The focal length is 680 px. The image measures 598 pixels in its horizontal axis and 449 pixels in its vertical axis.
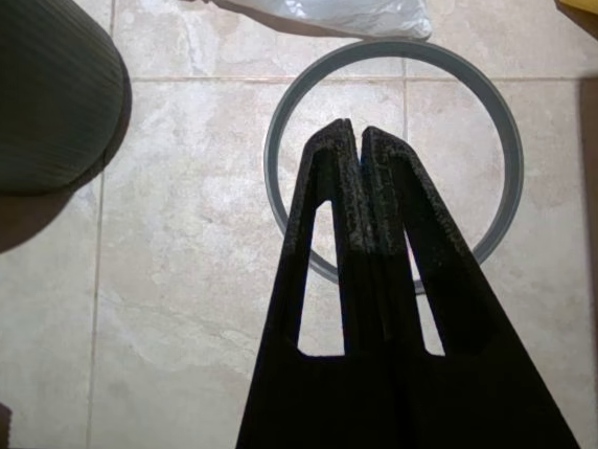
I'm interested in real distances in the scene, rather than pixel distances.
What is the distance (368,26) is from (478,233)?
0.229 metres

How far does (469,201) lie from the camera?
662 mm

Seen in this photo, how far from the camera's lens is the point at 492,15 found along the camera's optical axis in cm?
67.7

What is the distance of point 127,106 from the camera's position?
677 millimetres

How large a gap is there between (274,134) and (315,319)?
186mm

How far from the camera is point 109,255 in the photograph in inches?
26.19

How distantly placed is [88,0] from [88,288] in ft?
0.977

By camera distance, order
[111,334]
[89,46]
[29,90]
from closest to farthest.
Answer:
[29,90] < [89,46] < [111,334]

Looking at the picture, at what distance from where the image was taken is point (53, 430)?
0.653m

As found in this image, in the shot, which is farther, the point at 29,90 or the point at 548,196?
the point at 548,196

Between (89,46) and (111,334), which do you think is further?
(111,334)

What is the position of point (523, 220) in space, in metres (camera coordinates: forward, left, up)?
(0.659, -0.219, 0.004)

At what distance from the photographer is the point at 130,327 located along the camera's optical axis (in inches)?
25.96

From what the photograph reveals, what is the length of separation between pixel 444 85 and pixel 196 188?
272mm

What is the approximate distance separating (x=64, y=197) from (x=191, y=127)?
14.4cm

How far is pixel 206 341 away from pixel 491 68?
15.49 inches

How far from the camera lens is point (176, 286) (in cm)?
66.1

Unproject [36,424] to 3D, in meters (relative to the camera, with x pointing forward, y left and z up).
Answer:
(0.654, 0.252, -0.190)

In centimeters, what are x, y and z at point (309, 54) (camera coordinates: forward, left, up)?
(67.7, -1.0, 17.3)

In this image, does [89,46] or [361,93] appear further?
[361,93]

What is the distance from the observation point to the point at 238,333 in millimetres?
656

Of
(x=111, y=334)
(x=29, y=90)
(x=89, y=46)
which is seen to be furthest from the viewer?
(x=111, y=334)

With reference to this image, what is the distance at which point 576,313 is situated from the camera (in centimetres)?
65.2
